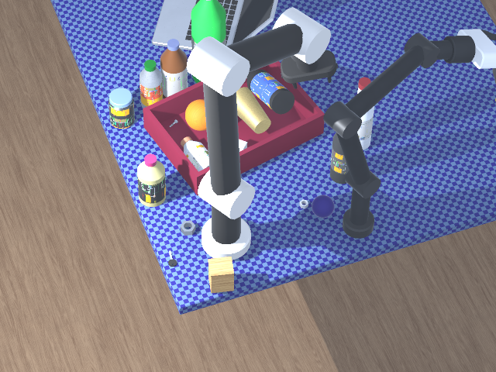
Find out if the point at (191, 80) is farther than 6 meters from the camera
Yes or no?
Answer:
No.
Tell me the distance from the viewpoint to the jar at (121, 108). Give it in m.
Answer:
The depth is 4.34 meters.
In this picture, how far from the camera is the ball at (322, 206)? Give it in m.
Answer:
Roughly 4.20 meters.
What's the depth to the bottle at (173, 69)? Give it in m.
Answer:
Somewhere near 4.36 meters.
